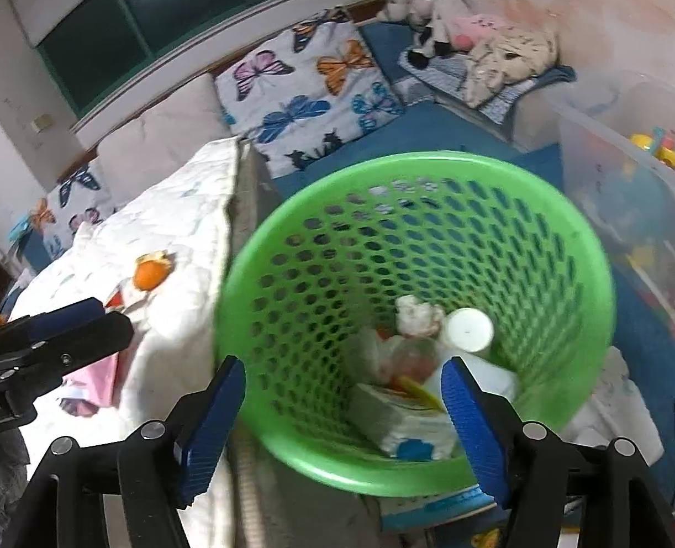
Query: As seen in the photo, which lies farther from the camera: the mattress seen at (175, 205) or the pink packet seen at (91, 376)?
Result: mattress
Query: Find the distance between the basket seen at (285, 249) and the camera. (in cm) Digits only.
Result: 29
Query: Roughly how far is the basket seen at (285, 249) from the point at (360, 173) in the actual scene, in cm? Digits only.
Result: 9
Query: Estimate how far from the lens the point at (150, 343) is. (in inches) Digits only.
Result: 10
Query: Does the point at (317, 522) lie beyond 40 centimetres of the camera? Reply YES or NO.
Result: NO
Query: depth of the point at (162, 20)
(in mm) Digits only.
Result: 1385
